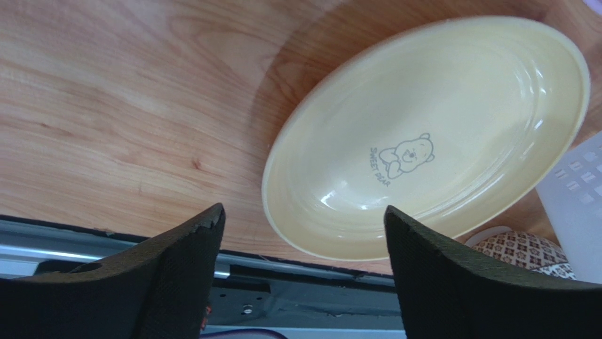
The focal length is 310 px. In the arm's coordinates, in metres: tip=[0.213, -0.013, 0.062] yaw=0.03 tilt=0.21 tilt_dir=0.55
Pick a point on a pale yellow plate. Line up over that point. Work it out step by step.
Pale yellow plate: pixel (431, 134)
Going straight down, the gripper lands at: (288, 143)
Gap right in the picture ~ 0.098 m
Gap up in the picture ~ -0.007 m (as if seen from straight overhead; perspective puts the point's pixel above the landing spot)
Picture right, in the arm's axes = (cos(yaw), sin(yaw)) = (cos(0.03), sin(0.03)) = (1.000, 0.030)
Picture up, in the arm's axes = (-sin(yaw), cos(yaw)) = (-0.030, 1.000)
Move = gap right * picture right + gap up * picture up = 0.098 * (1.000, 0.030) + (-0.007) * (-0.030, 1.000) = (0.098, -0.004) m
New position = tip + move = (0.213, -0.013) + (0.098, -0.004) = (0.311, -0.017) m
Length of the move = sqrt(0.098**2 + (-0.004)**2) = 0.098 m
Lined up before moving (within 0.02 m)? 0.098 >= 0.02, so no
